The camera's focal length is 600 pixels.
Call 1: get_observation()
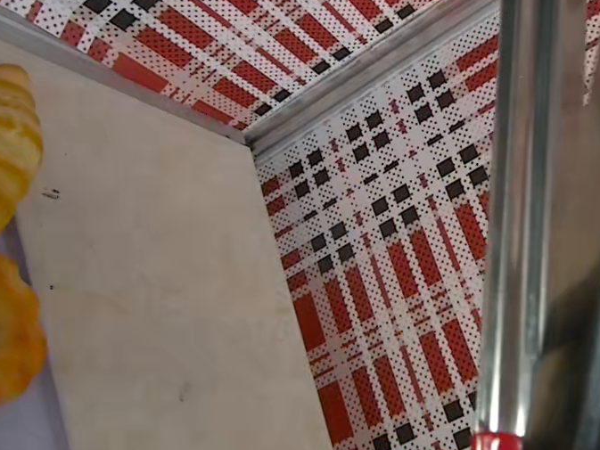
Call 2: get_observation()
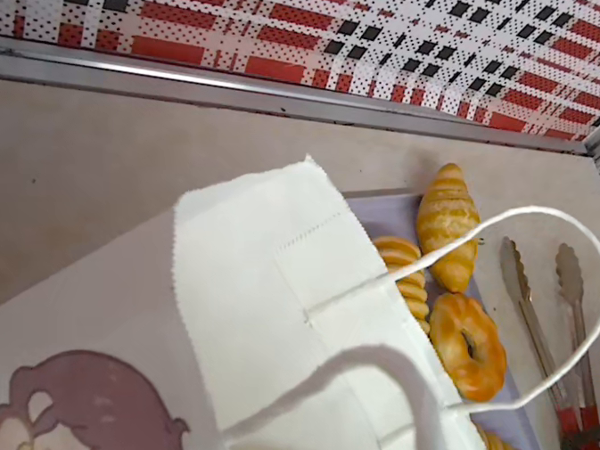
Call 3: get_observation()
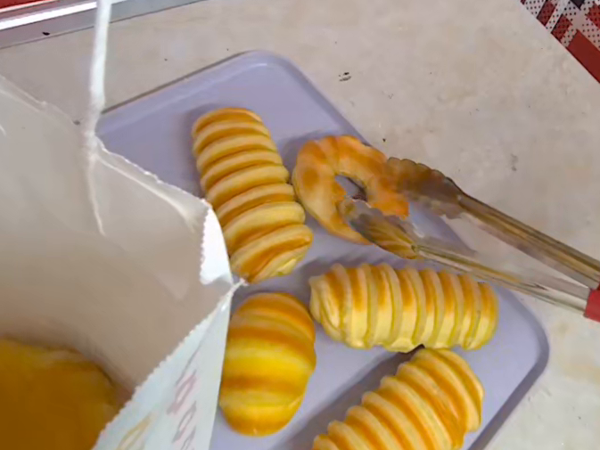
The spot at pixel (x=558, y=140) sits 61 cm from the camera.
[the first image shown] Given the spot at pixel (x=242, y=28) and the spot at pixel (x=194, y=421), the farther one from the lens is the spot at pixel (x=242, y=28).
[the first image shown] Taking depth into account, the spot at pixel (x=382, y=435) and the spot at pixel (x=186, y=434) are 28 cm apart.
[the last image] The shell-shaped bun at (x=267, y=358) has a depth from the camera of 40 cm.
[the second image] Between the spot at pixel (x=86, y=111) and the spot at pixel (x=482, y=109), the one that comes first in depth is the spot at pixel (x=86, y=111).
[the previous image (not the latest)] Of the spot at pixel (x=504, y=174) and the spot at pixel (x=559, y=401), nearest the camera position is the spot at pixel (x=559, y=401).
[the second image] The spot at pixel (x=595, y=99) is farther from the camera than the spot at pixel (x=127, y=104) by 24 cm.
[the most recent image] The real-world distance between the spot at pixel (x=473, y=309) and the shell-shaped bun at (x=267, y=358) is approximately 15 cm.
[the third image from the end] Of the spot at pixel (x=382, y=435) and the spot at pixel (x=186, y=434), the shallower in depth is the spot at pixel (x=186, y=434).
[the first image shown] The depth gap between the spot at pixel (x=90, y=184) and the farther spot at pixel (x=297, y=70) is 23 cm.
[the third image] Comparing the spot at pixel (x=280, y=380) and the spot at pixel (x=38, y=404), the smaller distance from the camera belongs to the spot at pixel (x=38, y=404).
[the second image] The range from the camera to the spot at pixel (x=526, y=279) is 70 cm.
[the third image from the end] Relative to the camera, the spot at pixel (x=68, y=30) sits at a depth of 67 cm.
